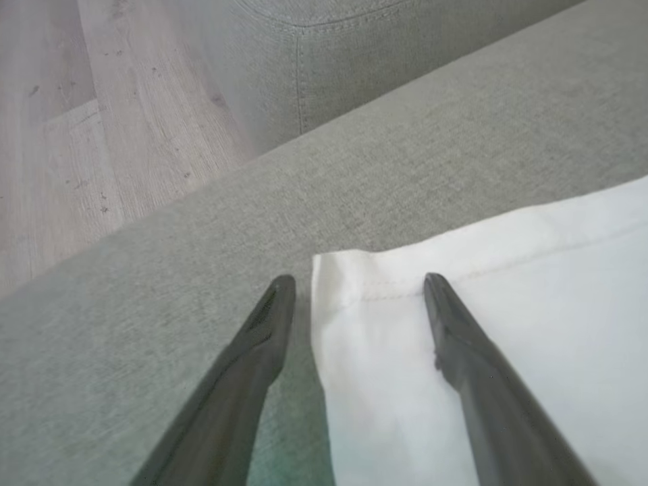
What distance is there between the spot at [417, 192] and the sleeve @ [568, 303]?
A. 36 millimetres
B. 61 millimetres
B
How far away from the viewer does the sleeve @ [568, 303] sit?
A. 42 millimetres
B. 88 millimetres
B
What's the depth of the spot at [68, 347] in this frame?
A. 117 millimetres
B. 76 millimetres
A
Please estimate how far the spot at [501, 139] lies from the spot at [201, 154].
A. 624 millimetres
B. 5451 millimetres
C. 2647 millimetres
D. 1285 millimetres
A
